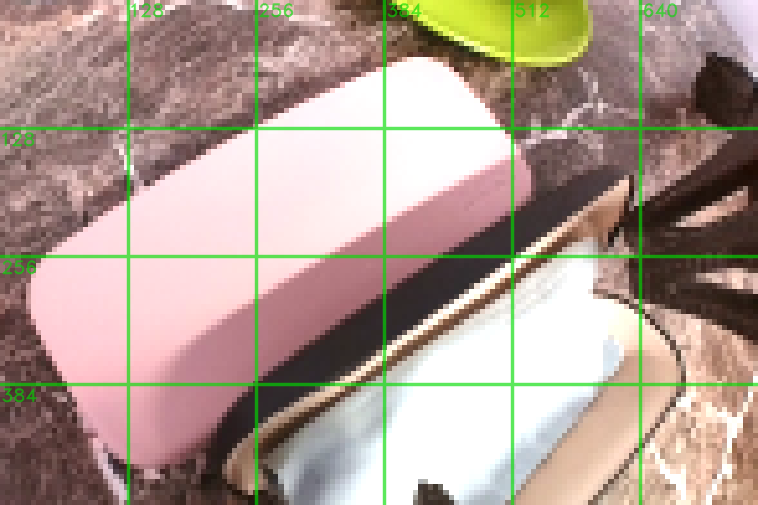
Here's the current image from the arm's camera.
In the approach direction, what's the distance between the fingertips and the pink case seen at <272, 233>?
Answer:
5.0 centimetres
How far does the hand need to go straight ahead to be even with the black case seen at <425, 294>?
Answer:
2.2 centimetres
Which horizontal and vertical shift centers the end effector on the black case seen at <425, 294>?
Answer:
Right 1.6 centimetres, then up 4.4 centimetres
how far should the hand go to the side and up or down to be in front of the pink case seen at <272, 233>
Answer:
Left 2.0 centimetres, then up 4.8 centimetres
